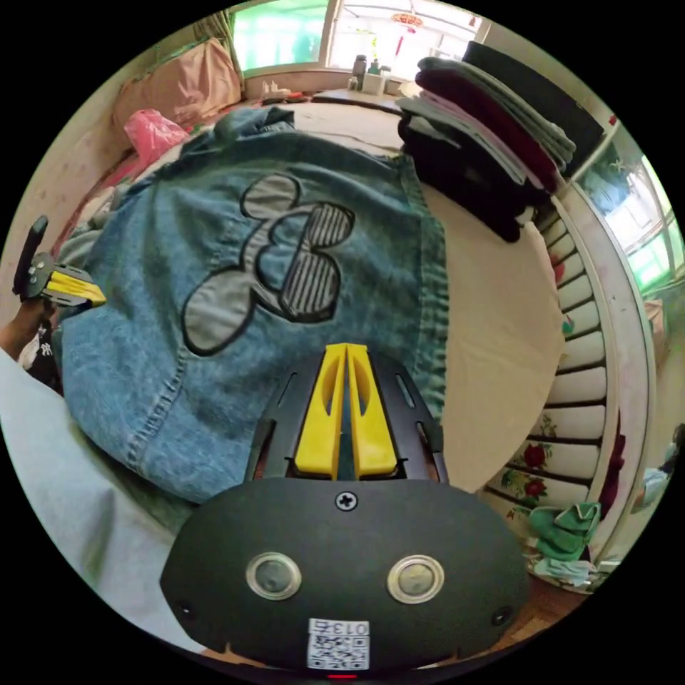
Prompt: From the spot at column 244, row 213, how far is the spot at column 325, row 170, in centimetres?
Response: approx 17.7 centimetres

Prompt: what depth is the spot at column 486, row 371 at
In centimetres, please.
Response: It's 25.3 centimetres away.

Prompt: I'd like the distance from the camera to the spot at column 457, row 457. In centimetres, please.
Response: Roughly 22.0 centimetres from the viewpoint.

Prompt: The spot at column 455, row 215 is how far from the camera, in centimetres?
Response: Close to 32.9 centimetres.

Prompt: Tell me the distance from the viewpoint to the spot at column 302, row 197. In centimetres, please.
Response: Depth: 26.7 centimetres.

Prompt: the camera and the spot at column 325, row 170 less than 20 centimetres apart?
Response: No.

